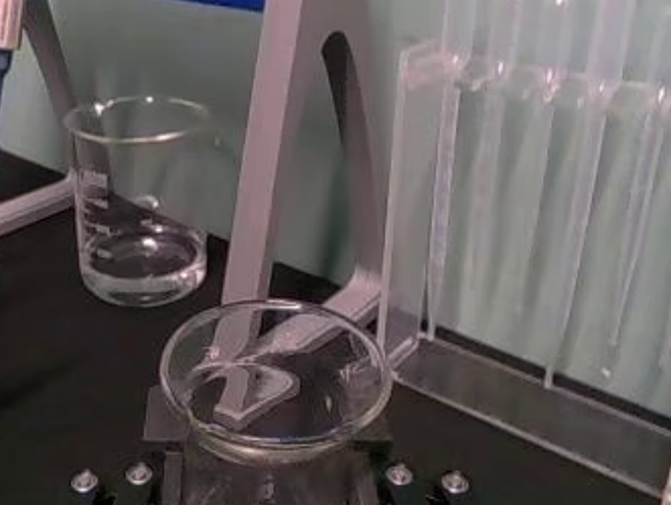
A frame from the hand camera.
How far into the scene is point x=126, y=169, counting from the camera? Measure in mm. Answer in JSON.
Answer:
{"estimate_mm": 467}
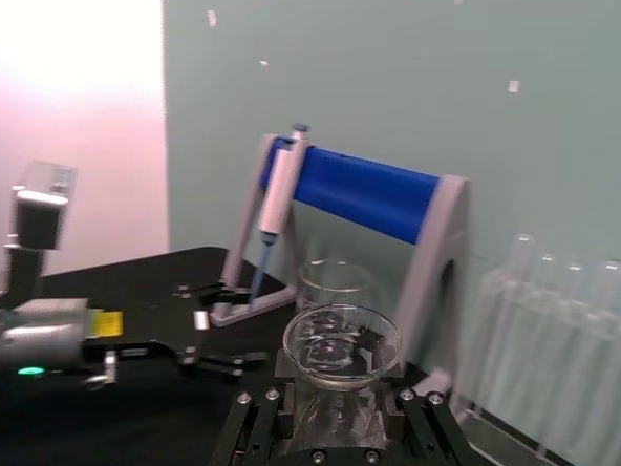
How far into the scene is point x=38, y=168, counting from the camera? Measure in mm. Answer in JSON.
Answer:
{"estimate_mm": 245}
